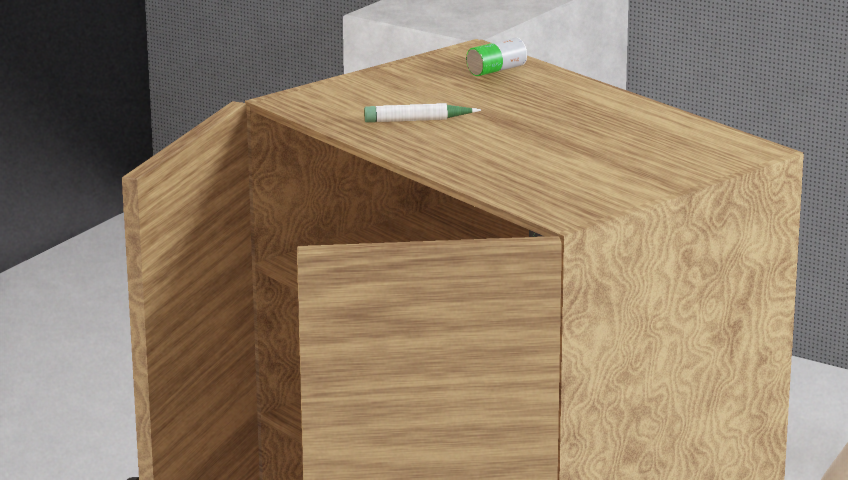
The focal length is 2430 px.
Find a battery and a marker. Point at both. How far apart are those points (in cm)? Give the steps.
Battery: at (496, 56), depth ~ 216.8 cm
Marker: at (414, 112), depth ~ 205.8 cm
Difference across the image ~ 9.2 cm
Depth difference = 216.8 - 205.8 = 11.0 cm
Total distance = sqrt(difference across the image**2 + depth difference**2) = sqrt(9.2**2 + 11.0**2) = 14.3 cm
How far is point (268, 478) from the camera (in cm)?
225.7
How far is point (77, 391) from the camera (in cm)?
508.9
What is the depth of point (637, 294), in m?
1.903
